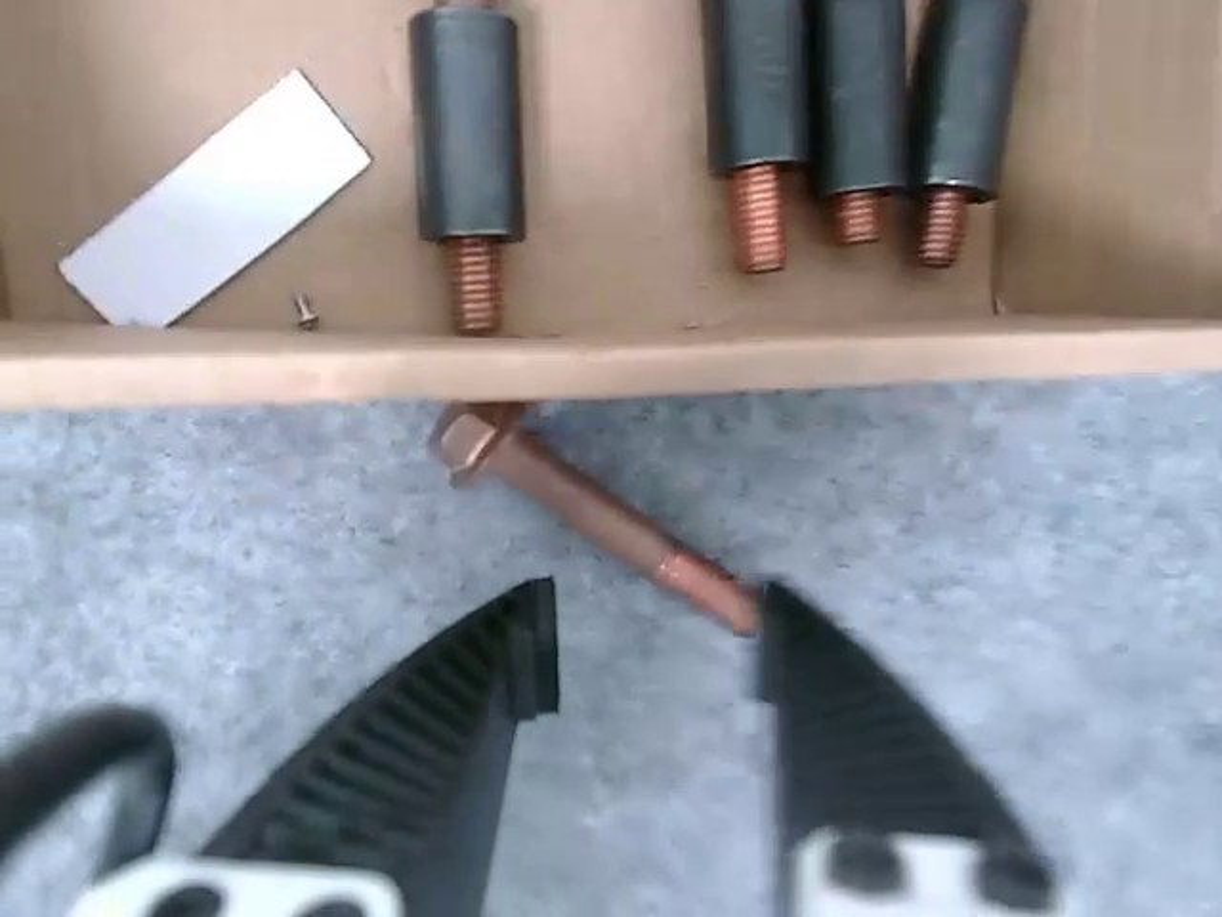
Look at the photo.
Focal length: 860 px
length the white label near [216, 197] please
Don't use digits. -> Fifty-one millimetres
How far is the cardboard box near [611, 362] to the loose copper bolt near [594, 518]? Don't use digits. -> Sixty-five millimetres
